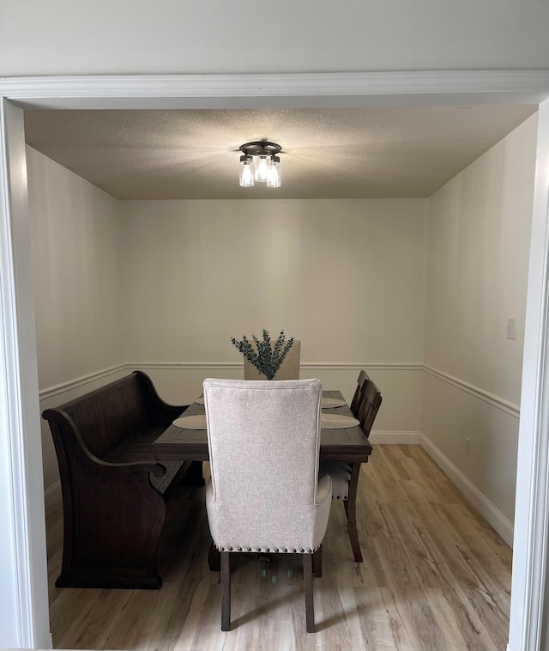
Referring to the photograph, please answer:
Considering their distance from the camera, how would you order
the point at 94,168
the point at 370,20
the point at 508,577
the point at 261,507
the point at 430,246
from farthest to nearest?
the point at 430,246, the point at 94,168, the point at 508,577, the point at 261,507, the point at 370,20

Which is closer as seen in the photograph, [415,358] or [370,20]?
[370,20]

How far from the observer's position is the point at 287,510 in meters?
1.74

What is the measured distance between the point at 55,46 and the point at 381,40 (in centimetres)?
107

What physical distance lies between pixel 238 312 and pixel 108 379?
1.39 metres

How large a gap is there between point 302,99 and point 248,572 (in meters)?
2.25

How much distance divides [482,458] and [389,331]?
64.5 inches

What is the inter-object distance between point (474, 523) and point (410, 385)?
1.67m

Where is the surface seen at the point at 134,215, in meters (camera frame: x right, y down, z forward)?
(-1.42, -1.11, 4.21)

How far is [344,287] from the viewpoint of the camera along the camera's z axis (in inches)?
165

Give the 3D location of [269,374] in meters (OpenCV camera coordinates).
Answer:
(-0.03, 0.31, 2.59)

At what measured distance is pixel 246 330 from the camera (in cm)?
425

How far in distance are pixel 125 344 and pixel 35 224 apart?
1777mm

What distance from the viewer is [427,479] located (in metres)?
3.38

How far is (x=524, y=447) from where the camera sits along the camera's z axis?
4.81ft

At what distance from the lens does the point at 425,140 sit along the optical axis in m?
2.55

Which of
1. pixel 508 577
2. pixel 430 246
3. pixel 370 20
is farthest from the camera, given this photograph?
pixel 430 246

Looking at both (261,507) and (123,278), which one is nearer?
(261,507)

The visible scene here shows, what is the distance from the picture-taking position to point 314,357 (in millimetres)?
4258

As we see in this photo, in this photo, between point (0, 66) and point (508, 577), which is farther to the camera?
point (508, 577)

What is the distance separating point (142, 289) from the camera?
4.26 meters

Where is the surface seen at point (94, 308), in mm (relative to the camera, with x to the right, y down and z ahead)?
(-1564, -146, 3627)

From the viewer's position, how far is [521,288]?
2.35 metres
